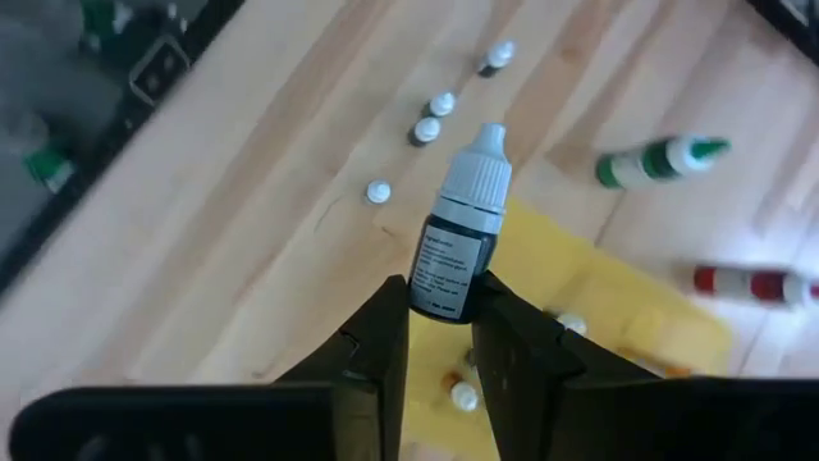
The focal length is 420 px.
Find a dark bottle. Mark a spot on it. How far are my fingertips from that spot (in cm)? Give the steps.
Where the fingertips would meet: at (447, 298), depth ≈ 10.9 cm
Dark bottle: at (462, 224), depth ≈ 9.8 cm
Ahead = object depth - fingertip depth = 9.8 - 10.9 = -1.1 cm
Right of the fingertips ≈ 0.3 cm
Down from the fingertips ≈ -1.9 cm
Total distance = sqrt(ahead^2 + right^2 + down^2) = sqrt((-1.1)^2 + 0.3^2 + (-1.9)^2) = 2.2 cm
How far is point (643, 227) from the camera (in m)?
0.407
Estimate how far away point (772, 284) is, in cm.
34.6
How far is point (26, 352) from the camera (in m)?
0.298
